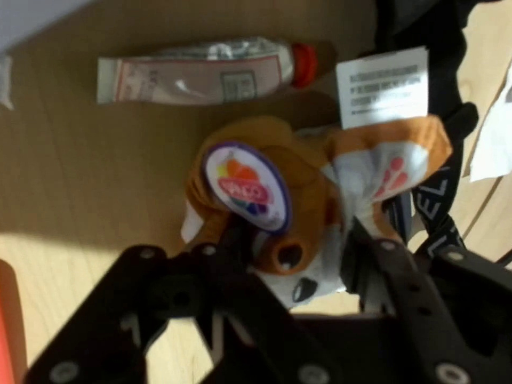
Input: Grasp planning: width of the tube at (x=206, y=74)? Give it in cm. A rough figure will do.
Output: The estimated width of the tube at (x=206, y=74) is 2 cm.
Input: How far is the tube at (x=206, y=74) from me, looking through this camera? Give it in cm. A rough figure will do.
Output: From where the picture was taken, the tube at (x=206, y=74) is about 13 cm away.
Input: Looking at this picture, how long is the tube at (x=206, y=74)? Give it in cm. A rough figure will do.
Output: Lengthwise, the tube at (x=206, y=74) comes in at around 8 cm.
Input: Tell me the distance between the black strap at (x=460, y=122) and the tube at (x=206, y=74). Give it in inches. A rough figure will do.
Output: The vector from the black strap at (x=460, y=122) to the tube at (x=206, y=74) has a length of 5 in.
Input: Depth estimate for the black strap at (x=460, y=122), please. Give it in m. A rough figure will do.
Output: The z-distance from the camera to the black strap at (x=460, y=122) is 0.17 m.
